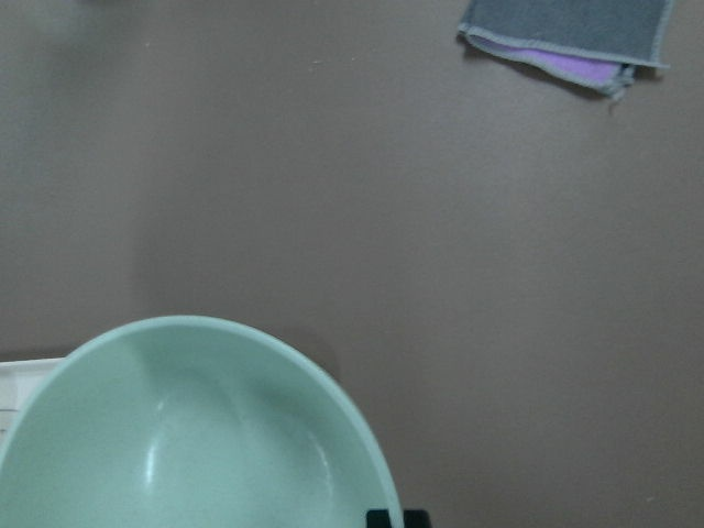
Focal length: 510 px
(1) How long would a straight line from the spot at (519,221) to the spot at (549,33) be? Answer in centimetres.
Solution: around 13.3 cm
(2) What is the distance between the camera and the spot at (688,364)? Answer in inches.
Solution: around 12.3 in
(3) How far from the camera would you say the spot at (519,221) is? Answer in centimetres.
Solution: around 34.3 cm
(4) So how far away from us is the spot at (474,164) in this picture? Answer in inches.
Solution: around 13.9 in
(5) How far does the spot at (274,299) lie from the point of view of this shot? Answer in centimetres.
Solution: around 36.5 cm
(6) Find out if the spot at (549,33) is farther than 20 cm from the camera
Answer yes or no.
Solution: yes
